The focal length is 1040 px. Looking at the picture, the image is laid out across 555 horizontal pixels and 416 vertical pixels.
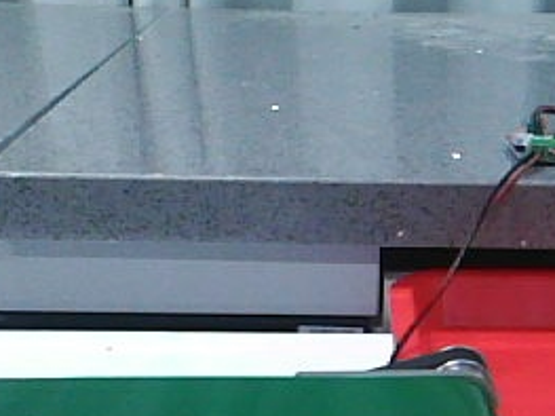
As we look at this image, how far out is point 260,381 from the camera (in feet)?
1.318

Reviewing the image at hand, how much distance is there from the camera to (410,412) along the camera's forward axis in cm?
37.8

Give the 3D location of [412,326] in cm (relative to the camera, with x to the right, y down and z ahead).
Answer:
(6.8, 5.9, 51.4)

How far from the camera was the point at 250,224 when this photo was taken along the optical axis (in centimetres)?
57.4

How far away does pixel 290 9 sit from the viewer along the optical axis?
48.97 inches

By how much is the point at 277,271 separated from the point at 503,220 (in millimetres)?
131

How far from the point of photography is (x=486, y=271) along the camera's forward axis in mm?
582

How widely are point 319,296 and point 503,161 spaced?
0.431 feet

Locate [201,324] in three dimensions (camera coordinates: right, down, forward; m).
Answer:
(-0.045, 0.069, 0.614)

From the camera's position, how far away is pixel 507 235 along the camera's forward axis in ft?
1.844

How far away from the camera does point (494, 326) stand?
0.588 m

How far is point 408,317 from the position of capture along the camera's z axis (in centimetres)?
54.4

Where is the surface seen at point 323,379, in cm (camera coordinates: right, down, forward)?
(1.8, 6.7, 40.2)

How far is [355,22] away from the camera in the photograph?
106.4 centimetres
